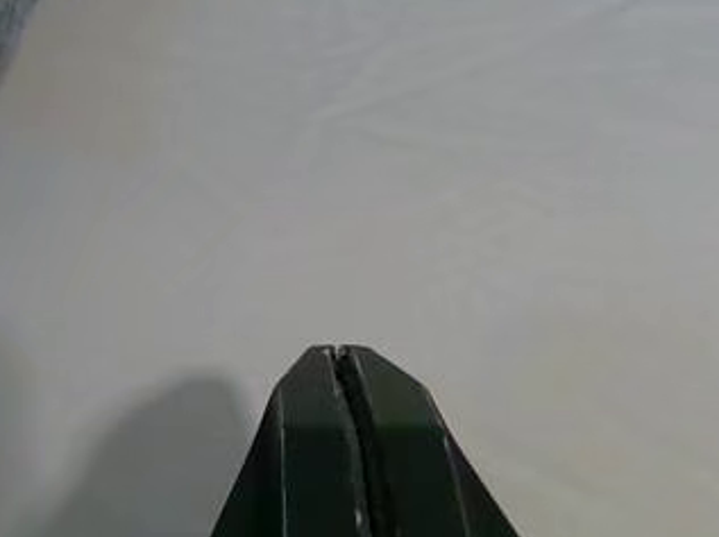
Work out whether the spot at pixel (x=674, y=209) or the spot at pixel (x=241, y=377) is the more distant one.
spot at pixel (x=674, y=209)
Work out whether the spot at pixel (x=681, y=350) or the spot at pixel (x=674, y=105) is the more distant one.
spot at pixel (x=674, y=105)
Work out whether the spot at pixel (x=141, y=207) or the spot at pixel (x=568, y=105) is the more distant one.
spot at pixel (x=568, y=105)
